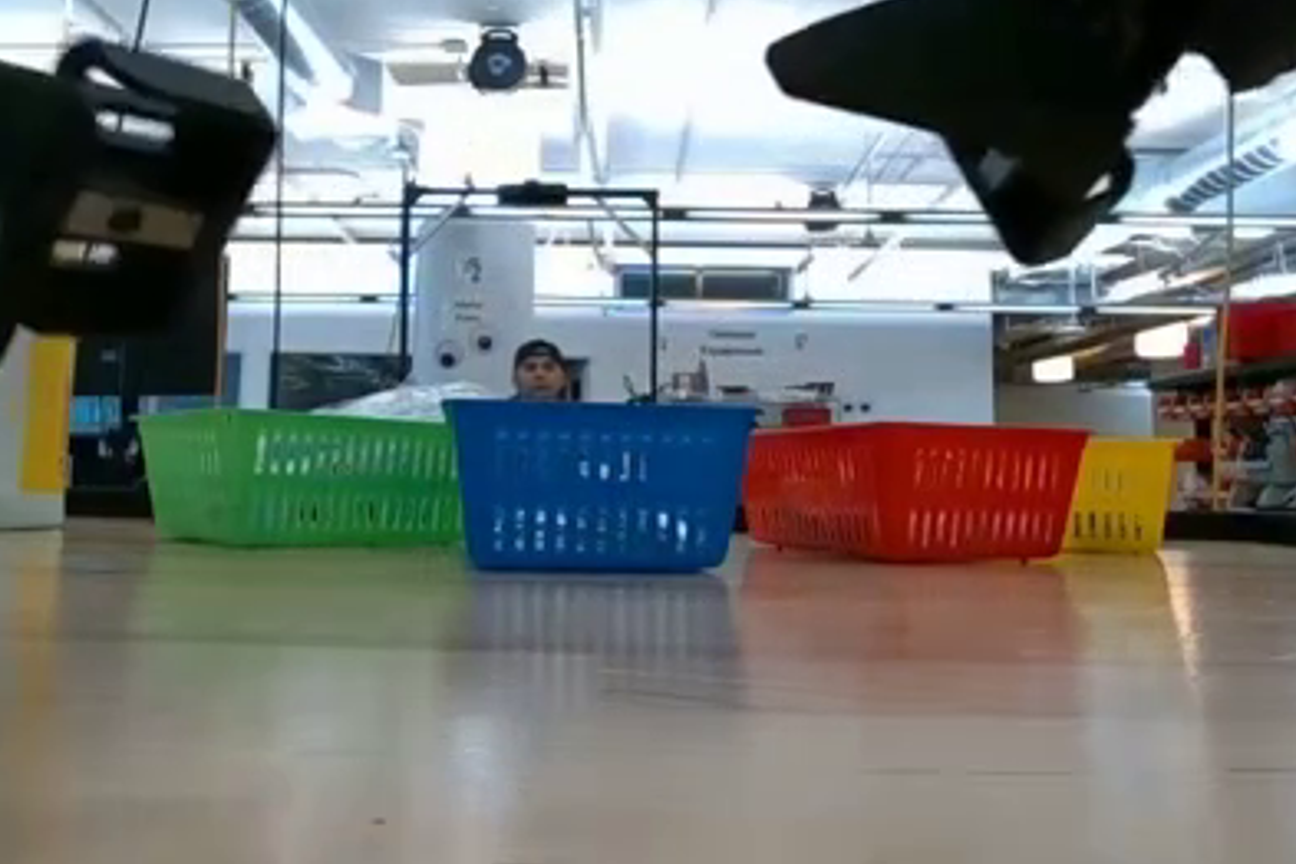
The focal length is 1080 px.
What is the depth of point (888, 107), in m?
0.21
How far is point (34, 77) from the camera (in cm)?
15.3
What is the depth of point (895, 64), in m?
0.21
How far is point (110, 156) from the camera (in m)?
0.20
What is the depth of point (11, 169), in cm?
15.0
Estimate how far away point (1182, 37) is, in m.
0.22
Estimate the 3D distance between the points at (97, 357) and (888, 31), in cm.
16.9
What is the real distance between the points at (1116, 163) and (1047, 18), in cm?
4.5
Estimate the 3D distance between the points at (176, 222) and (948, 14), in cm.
16.1
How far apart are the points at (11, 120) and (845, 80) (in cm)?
14.5
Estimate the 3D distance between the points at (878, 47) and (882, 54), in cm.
0.2
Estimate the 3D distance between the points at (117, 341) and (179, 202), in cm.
3.0
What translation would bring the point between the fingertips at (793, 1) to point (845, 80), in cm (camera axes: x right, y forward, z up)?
1.3, 1.4, -1.1
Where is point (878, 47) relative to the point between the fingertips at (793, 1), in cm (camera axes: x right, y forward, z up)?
2.1, 2.0, -0.3
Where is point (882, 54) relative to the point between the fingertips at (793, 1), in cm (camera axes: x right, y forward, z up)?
2.1, 2.0, -0.4
